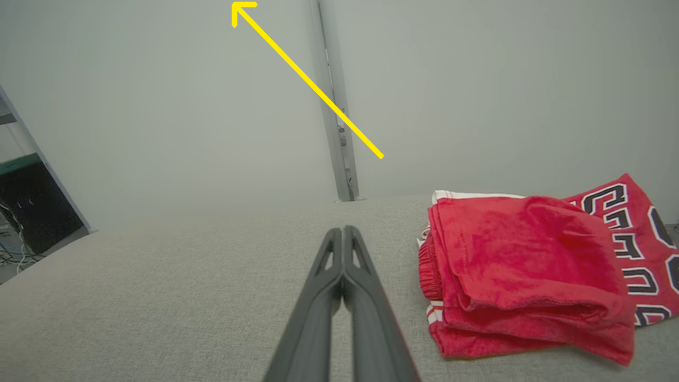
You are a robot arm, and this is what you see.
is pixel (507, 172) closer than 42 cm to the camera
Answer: nope
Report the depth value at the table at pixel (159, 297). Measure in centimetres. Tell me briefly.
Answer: It's roughly 32.7 cm from the lens.
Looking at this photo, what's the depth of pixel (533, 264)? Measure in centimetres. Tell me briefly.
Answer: Approximately 22.2 cm.
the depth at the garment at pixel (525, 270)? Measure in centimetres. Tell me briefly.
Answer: Approximately 22.0 cm.
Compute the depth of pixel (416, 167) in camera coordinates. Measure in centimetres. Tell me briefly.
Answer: 75.4 cm or so.
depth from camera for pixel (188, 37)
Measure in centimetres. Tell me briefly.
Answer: It's roughly 65.9 cm from the lens.
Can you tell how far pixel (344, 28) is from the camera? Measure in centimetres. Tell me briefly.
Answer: The camera is 62.8 cm from pixel (344, 28).
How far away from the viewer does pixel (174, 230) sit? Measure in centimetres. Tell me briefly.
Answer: 52.0 cm or so.
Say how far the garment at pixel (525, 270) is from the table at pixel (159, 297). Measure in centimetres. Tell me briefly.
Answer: Best guess: 40.8 cm.
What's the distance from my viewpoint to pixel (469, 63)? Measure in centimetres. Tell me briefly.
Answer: 61.9 cm or so.
